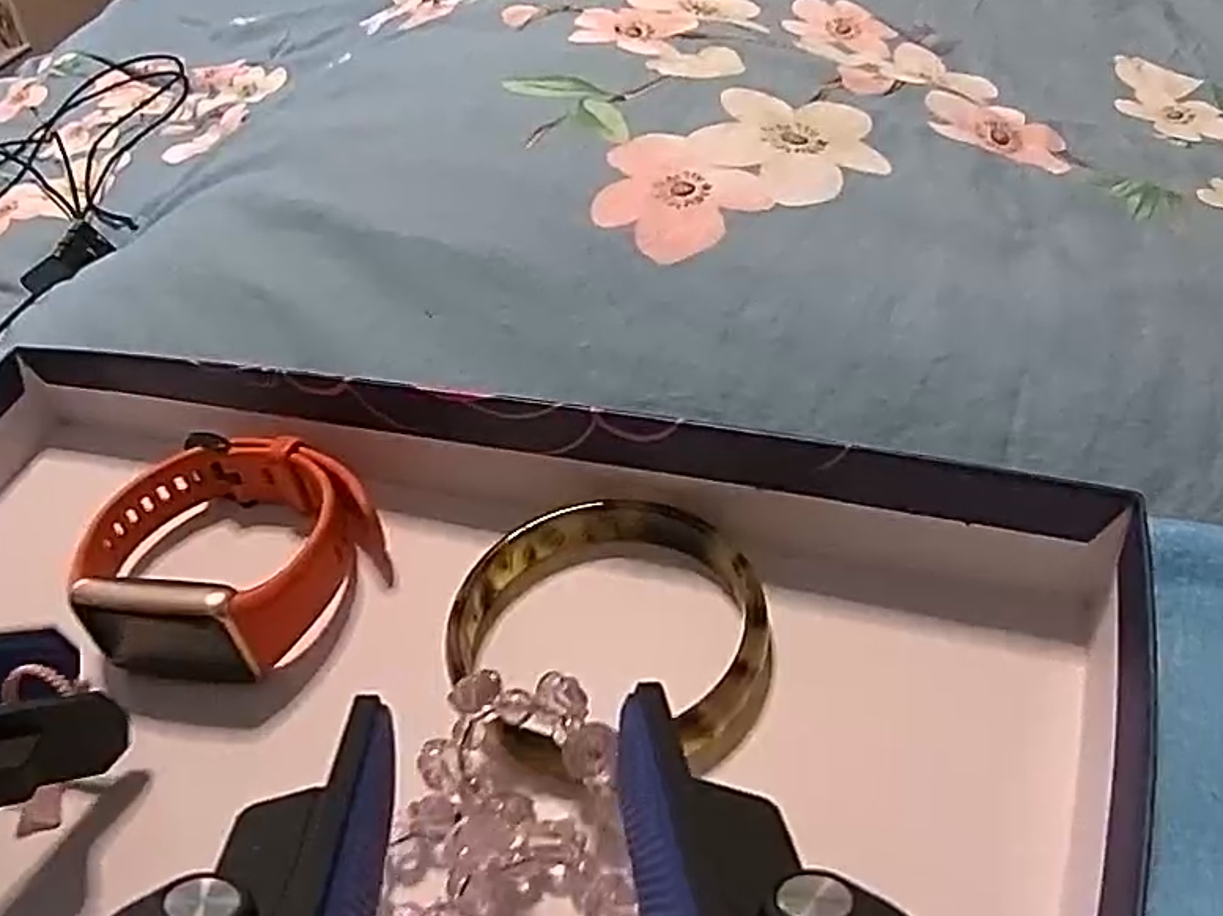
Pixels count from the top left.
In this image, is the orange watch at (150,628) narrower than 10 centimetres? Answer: yes
